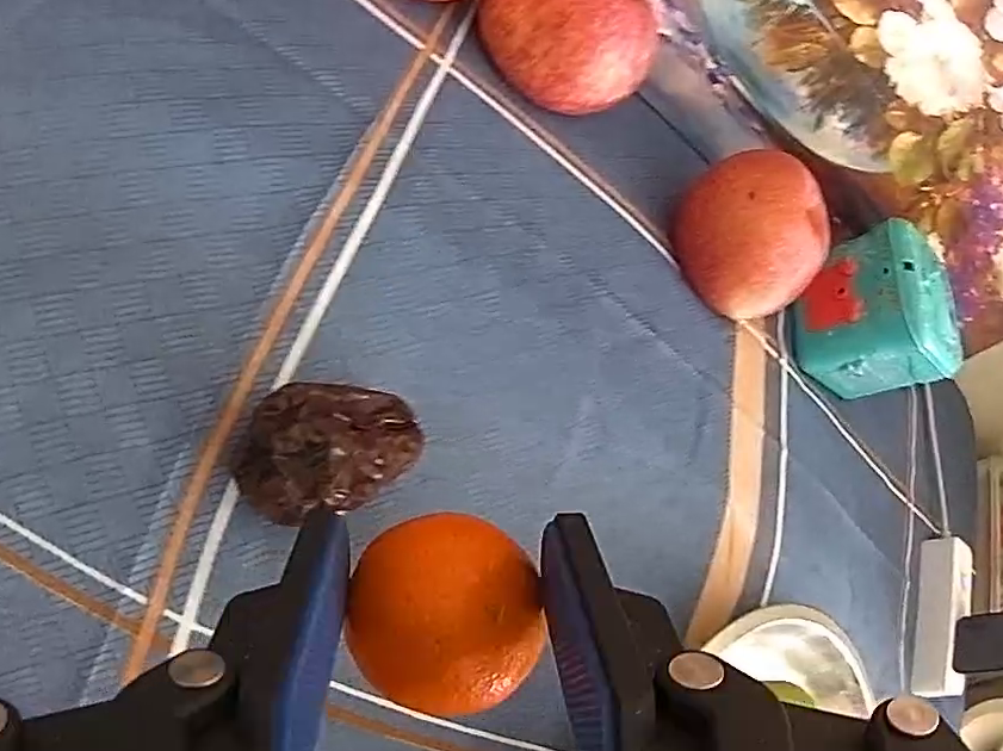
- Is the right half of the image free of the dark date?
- Yes.
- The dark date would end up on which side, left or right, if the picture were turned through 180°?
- Right.
